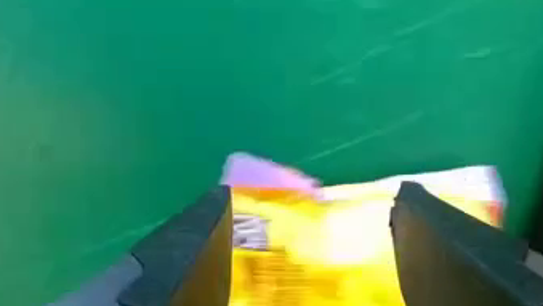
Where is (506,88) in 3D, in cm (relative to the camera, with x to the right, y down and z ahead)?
(7.3, -2.0, 16.0)

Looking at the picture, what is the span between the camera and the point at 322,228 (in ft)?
0.463

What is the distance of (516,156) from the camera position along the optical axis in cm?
16.1

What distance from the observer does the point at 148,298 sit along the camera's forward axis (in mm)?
61

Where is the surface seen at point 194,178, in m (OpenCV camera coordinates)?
(-0.022, 0.007, 0.149)

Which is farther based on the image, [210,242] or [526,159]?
[526,159]

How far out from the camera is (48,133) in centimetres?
14.3

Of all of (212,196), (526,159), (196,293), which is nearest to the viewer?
(196,293)

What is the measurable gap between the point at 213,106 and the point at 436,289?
0.279ft

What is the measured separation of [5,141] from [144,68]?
0.043 metres

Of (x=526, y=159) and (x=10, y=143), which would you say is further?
(x=526, y=159)

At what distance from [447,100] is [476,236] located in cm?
8.6

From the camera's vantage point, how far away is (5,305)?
0.143 m

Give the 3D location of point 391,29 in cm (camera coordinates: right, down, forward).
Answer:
(3.6, -3.7, 15.4)

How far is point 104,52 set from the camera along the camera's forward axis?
14.4 centimetres

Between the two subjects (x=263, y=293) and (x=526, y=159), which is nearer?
(x=263, y=293)

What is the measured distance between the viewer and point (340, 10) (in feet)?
0.499

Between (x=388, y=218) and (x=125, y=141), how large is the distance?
0.076 metres

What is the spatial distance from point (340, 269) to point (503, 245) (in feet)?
0.220

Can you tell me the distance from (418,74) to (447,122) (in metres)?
0.017

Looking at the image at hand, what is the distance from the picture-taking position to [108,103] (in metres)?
0.145

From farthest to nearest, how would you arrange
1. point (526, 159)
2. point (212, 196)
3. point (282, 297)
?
point (526, 159) > point (282, 297) > point (212, 196)

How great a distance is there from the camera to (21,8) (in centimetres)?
14.0
